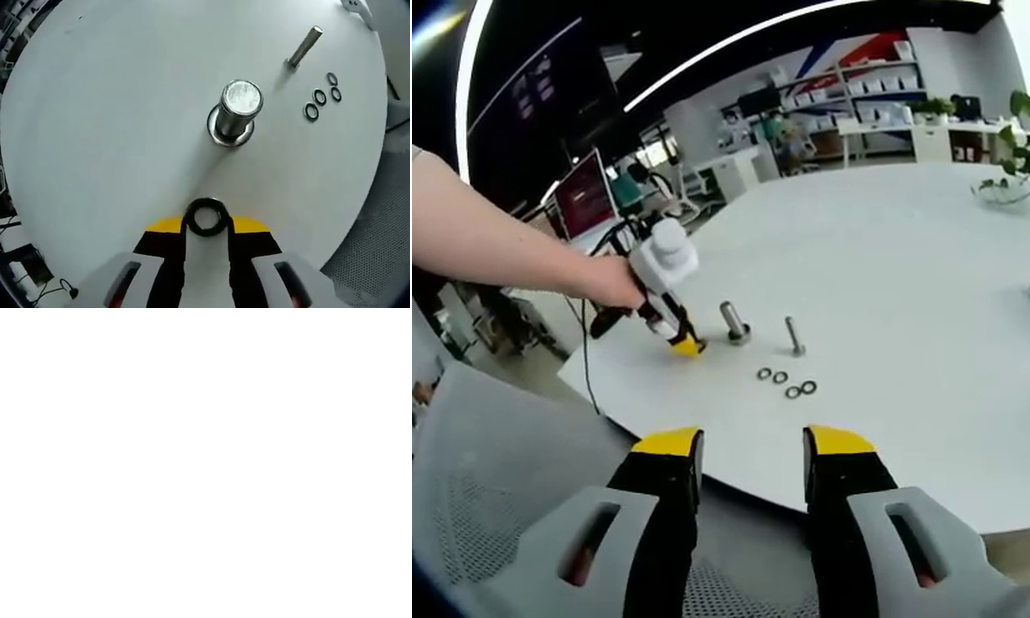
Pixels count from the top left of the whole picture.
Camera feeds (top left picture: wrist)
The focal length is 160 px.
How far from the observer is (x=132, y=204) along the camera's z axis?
0.441ft

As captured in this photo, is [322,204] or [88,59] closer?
[322,204]

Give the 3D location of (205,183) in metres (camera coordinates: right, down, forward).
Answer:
(0.000, 0.025, 0.132)

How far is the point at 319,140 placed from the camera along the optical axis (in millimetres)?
128

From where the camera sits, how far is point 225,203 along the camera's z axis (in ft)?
0.428

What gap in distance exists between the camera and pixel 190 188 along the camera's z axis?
13.2 cm

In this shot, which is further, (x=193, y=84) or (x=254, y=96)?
(x=193, y=84)

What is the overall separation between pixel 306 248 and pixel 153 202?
6.62 inches

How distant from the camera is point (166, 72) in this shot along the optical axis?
13.8 cm

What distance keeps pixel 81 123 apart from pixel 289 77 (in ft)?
0.775

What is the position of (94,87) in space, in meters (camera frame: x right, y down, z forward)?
(-0.132, -0.077, 0.142)

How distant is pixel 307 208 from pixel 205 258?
111mm

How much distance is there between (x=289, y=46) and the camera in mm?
133

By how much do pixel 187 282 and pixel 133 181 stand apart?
124mm

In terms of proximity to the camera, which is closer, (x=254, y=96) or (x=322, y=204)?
(x=254, y=96)

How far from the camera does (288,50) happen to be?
5.22 inches

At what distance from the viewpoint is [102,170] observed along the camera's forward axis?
0.450 ft
